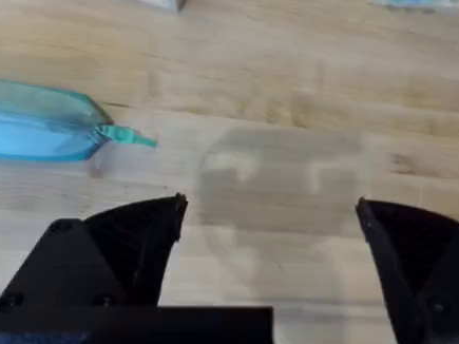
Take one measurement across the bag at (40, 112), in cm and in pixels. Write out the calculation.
Actual span ~ 8.1 cm
Edges: (36, 159), (43, 87)
Span in the image = sqrt((43 - 36)**2 + (159 - 87)**2) = 72 px
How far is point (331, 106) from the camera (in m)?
0.495
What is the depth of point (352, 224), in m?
0.499
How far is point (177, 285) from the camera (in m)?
0.473
